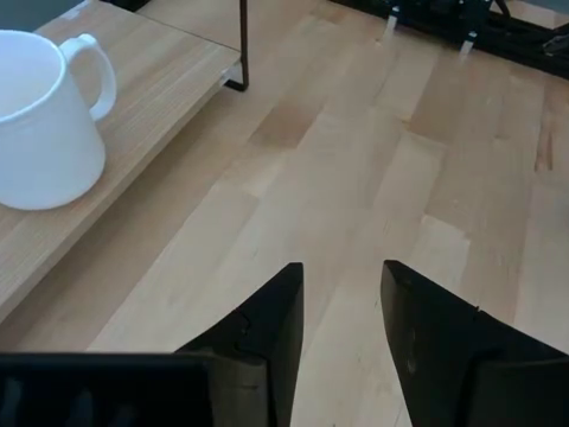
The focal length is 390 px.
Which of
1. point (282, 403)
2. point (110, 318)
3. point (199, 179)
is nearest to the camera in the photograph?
point (282, 403)

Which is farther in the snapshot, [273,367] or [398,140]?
[398,140]

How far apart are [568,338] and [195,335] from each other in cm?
29.9

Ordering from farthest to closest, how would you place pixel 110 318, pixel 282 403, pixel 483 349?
pixel 110 318, pixel 282 403, pixel 483 349

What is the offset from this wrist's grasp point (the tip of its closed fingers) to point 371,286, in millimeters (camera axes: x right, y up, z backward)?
(58, -40, -208)

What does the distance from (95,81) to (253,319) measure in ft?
1.206

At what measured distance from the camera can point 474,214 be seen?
368 mm

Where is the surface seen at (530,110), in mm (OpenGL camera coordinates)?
(309, 129, -467)

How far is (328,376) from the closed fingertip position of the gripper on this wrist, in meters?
0.192

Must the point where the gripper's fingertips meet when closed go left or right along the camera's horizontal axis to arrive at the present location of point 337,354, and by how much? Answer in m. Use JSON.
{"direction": "right", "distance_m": 0.025}

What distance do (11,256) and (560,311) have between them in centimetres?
42.6

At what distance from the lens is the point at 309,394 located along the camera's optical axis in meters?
0.266

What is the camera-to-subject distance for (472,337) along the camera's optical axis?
63 mm

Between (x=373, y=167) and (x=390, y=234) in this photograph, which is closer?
(x=390, y=234)

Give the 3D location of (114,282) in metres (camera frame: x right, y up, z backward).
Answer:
(-0.133, -0.054, -0.304)

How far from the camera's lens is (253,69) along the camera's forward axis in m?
0.471

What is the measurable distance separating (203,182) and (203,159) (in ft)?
0.093

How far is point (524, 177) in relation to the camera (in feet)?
1.317

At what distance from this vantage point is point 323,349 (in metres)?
0.285

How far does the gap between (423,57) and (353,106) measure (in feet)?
0.512

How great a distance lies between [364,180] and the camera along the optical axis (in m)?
0.382

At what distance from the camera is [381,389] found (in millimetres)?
271

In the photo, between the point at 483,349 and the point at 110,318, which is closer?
the point at 483,349

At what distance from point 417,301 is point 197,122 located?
372mm

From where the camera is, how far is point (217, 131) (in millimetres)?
407

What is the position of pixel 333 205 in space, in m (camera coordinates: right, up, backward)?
(0.047, 0.007, -0.362)

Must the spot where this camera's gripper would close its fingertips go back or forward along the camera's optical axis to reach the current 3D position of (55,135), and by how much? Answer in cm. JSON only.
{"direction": "forward", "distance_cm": 13.0}
